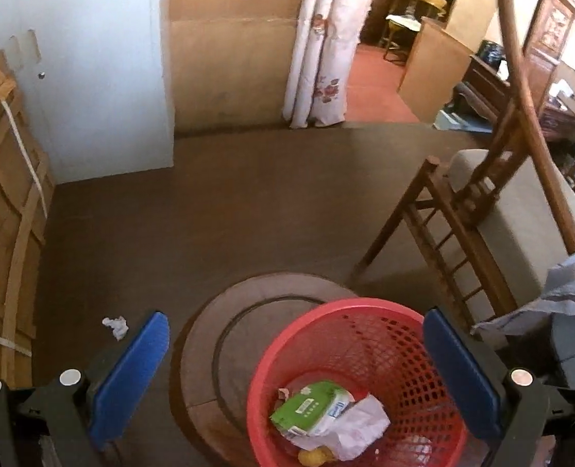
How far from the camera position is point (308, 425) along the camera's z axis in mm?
304

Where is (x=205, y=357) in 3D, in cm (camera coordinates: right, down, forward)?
(-11.3, 17.0, 40.3)

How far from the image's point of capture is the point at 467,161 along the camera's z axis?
1.849ft

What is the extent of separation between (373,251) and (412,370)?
0.644m

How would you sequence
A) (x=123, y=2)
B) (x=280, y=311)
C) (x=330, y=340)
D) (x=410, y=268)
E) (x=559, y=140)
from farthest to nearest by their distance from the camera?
(x=559, y=140) > (x=410, y=268) > (x=123, y=2) > (x=280, y=311) > (x=330, y=340)

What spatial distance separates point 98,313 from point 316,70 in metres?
1.286

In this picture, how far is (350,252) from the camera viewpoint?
1.038 metres

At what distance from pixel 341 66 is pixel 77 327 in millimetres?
1453

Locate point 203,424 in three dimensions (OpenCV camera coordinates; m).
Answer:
(-0.110, 0.249, 0.348)

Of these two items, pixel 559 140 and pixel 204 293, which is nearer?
pixel 204 293

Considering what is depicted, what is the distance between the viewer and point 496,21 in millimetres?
1220

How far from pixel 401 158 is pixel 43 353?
62.69 inches

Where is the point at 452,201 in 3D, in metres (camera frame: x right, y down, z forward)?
(0.348, -0.067, 0.607)

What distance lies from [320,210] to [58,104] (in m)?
0.972

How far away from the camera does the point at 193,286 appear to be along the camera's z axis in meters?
0.874

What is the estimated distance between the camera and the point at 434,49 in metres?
1.657

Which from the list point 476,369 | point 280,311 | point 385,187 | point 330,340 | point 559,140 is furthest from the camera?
point 559,140

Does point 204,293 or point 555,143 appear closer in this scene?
point 204,293

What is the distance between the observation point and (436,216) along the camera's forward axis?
0.717 meters

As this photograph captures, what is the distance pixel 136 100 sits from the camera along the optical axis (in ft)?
2.796

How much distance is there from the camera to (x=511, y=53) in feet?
1.199

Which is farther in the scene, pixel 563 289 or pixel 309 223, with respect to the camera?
pixel 309 223

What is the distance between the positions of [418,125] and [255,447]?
1.813 metres
